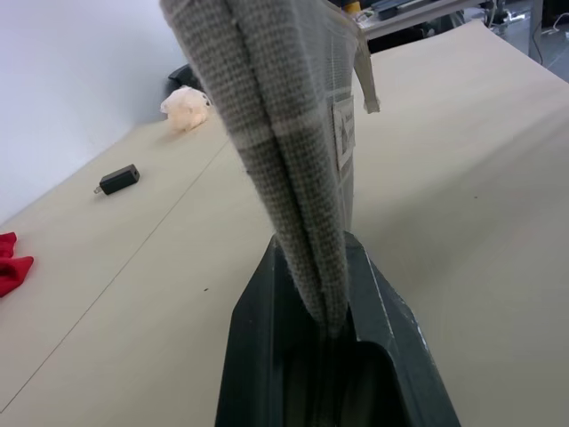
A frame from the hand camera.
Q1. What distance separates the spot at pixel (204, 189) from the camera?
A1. 40.2 cm.

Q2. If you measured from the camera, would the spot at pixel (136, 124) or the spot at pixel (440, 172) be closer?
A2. The spot at pixel (440, 172).

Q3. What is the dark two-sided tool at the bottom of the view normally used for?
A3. Gripping and holding things

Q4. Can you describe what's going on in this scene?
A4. A dark gripper is holding up a piece of greyish checked cloth over a pale table. A small black box-shaped object, a crumpled pale item and something red lie further away on the table. More equipment is partly visible at the top right.

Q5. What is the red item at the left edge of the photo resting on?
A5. The pale tabletop

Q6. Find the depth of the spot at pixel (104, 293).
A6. 30.0 cm.

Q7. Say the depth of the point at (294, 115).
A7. 5.8 cm.

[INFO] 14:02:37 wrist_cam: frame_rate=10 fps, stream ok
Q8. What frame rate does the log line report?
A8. The log line reports a frame rate of 10 fps.

